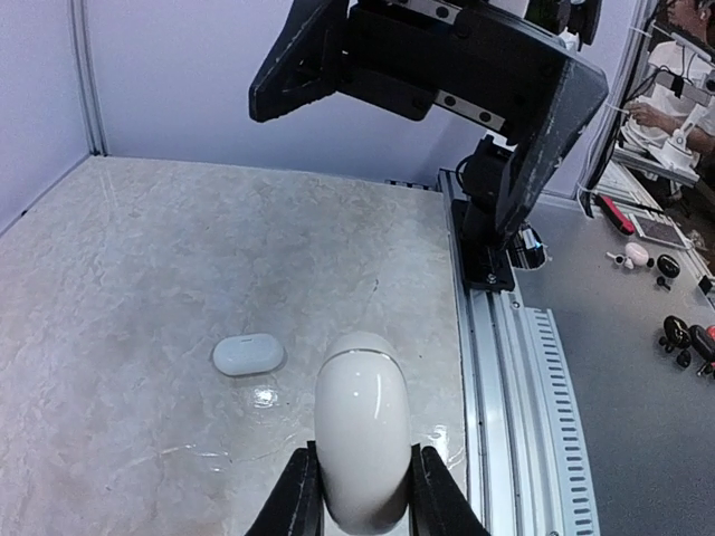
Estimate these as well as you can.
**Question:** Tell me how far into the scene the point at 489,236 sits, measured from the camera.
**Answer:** about 50.6cm

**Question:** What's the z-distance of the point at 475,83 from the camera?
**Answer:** about 16.4cm

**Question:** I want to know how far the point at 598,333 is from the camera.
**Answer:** about 43.6cm

